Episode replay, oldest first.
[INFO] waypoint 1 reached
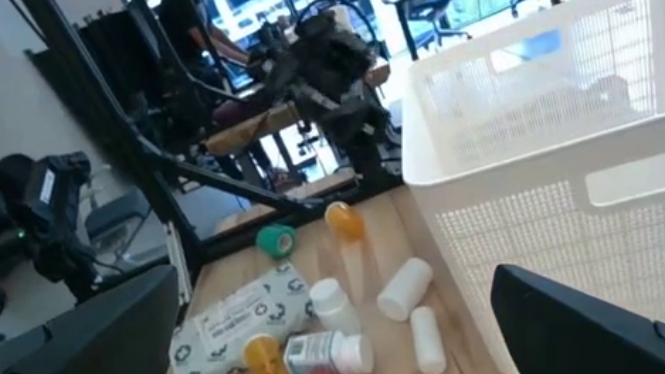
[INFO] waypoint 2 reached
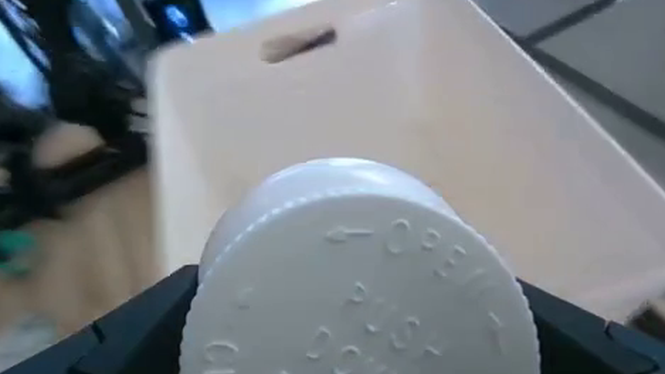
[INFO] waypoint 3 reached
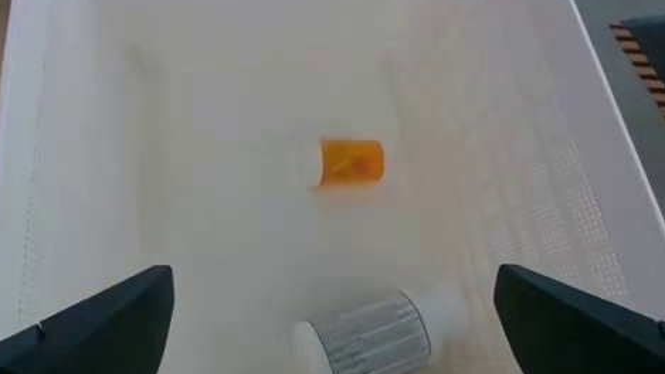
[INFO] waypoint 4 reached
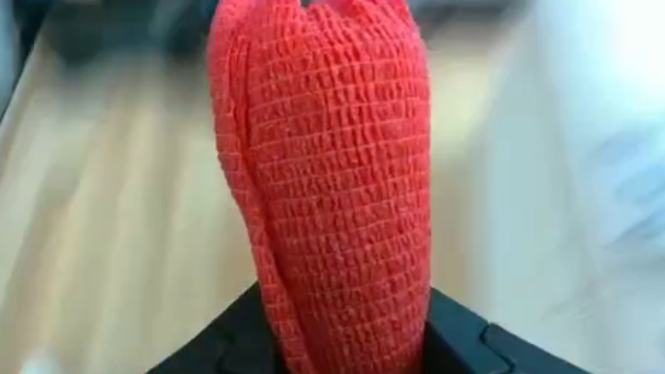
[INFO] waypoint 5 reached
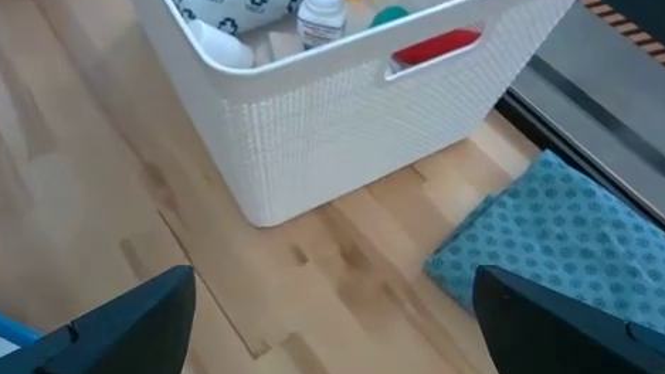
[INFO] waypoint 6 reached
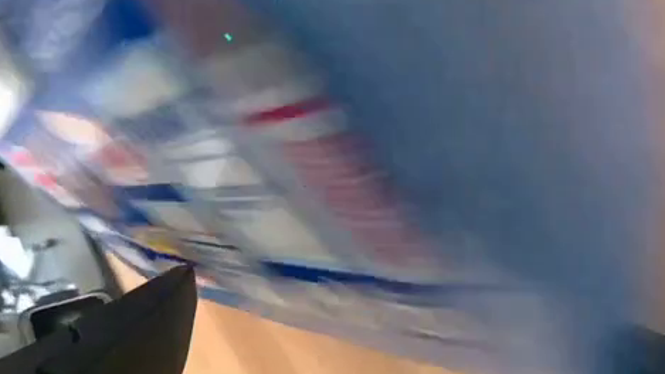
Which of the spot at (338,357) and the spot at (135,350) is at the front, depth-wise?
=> The spot at (135,350).
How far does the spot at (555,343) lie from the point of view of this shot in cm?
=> About 8.2 cm.
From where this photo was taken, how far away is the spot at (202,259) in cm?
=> About 13.0 cm.
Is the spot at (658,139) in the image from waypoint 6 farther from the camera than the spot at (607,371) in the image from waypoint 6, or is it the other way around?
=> The spot at (658,139) in the image from waypoint 6.
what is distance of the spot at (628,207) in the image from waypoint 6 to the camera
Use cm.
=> About 10.1 cm.
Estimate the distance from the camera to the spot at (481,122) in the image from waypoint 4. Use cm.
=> About 45.7 cm.
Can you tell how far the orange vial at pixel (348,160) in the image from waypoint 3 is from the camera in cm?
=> About 41.3 cm.
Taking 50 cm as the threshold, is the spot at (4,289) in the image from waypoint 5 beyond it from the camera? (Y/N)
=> N.
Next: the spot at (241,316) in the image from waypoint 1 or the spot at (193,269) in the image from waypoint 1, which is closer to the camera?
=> The spot at (241,316) in the image from waypoint 1.
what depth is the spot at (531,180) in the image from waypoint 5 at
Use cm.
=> About 43.9 cm.
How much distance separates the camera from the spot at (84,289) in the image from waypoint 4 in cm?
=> About 35.3 cm.
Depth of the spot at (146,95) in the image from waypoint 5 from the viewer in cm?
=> About 48.3 cm.
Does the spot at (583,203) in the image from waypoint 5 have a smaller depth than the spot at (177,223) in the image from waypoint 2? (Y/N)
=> N.
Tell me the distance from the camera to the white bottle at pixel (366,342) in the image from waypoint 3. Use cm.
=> About 31.5 cm.
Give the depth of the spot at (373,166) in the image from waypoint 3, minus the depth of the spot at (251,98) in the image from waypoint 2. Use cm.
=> -7.0 cm.
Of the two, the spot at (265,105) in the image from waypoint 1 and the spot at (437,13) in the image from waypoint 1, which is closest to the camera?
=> The spot at (265,105) in the image from waypoint 1.
